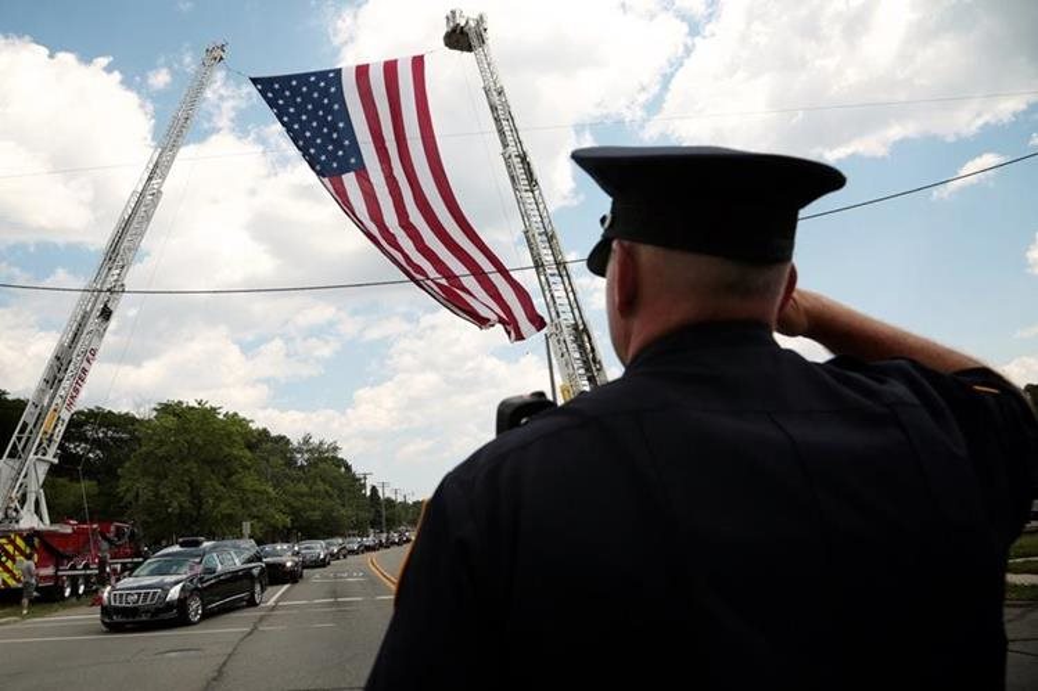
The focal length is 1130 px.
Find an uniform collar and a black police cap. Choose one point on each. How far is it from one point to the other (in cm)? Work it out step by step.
Uniform collar: at (706, 341), depth: about 112.9 cm
Black police cap: at (703, 200), depth: about 113.6 cm
Gap across the image: about 14.2 cm
Depth gap = 113.6 - 112.9 = 0.7 cm
Straight-line distance = sqrt(gap across the image^2 + depth gap^2) = sqrt(14.2^2 + 0.7^2) = 14.2 cm
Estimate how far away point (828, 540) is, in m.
1.102
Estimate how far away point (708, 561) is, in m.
1.092
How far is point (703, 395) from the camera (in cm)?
111.7
